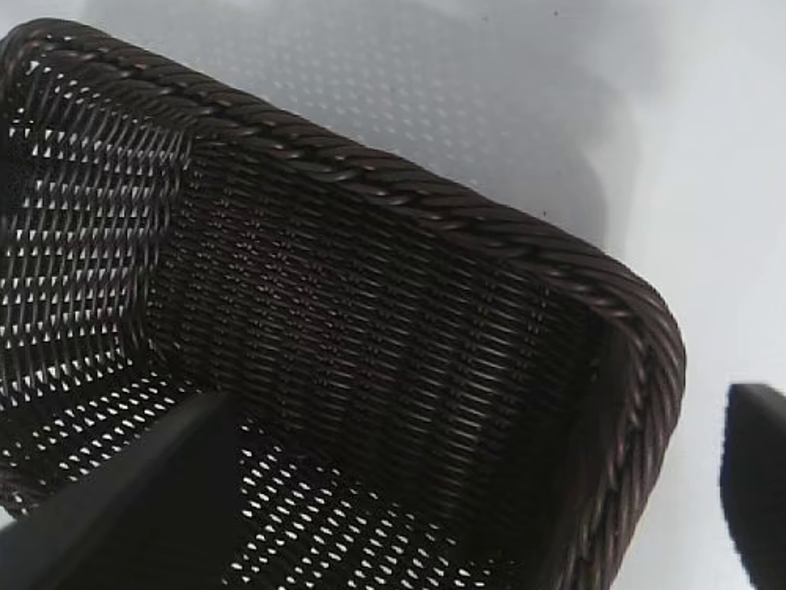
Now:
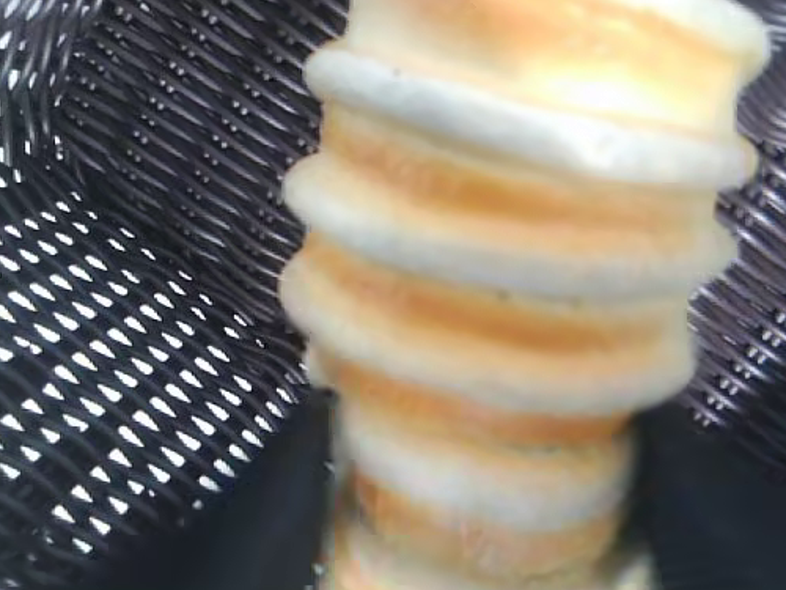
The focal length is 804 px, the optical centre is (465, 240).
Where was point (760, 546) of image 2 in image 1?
on the gripper
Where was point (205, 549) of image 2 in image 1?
on the gripper
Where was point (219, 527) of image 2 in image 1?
on the gripper
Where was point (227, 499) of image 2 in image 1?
on the gripper
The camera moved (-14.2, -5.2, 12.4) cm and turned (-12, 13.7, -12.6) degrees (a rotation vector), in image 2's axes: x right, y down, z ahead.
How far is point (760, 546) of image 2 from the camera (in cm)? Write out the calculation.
Match in image 1: it moves with the camera, so can't triangulate
Depth by eye ≈ 8.9 cm
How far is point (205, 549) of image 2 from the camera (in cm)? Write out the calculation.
Match in image 1: it moves with the camera, so can't triangulate
Depth by eye ≈ 8.3 cm
